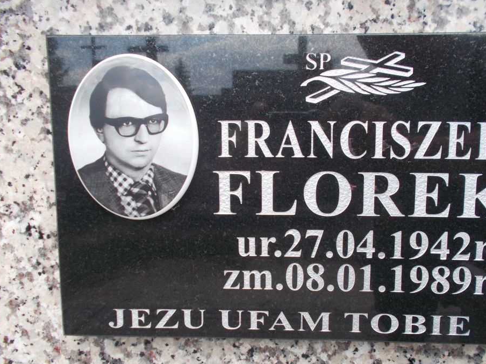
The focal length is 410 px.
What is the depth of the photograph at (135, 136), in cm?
25.8
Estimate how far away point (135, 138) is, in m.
0.254
